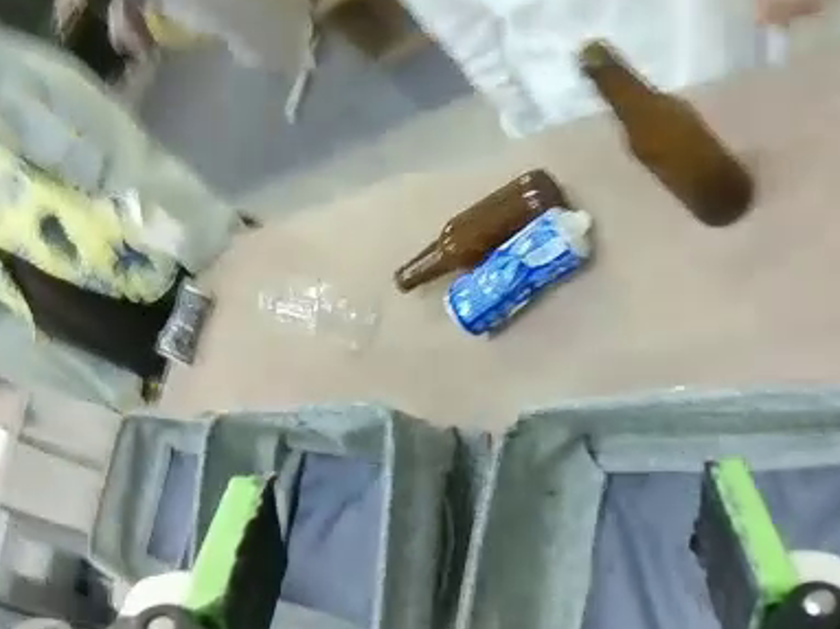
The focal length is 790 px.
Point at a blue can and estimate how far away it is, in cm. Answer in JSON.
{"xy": [549, 248], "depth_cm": 64.4}
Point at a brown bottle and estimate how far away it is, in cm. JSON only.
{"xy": [672, 139], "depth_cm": 51.7}
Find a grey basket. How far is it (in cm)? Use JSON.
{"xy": [588, 627], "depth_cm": 50.7}
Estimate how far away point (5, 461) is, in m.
1.898
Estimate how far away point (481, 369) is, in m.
0.702
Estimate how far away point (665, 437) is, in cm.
52.8
